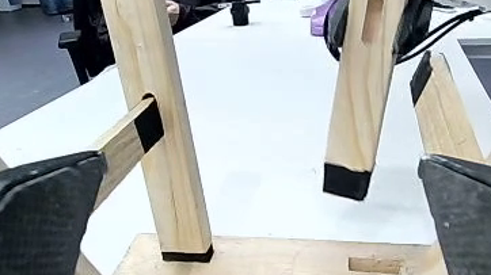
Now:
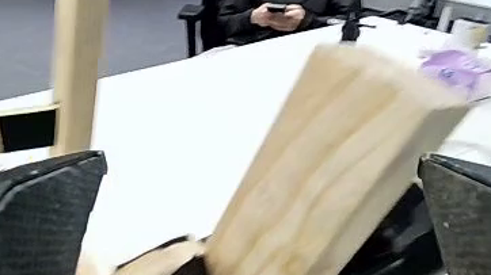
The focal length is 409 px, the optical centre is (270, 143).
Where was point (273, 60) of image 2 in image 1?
[185, 51]
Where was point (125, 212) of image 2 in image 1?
[144, 188]
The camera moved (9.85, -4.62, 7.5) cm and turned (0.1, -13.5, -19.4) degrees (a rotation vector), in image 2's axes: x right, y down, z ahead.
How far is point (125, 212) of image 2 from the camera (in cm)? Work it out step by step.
Same point in image 1: (144, 188)
Lens distortion: small
Corrected for the turn = (144, 188) rotated by (-0.1, 13.5, 19.4) degrees = (235, 160)
Parallax in x = 235 - 125 = 110 px
Pixels from centre = 235 - 270 = -35 px
Depth = (focal length × move right - pixels from centre × move ahead) / parallax = (409 × 9.85 - (-35) × 7.5) / 110 = (4028.65 - (-262.5)) / 110 = 4291.15 / 110 = 39.0 cm
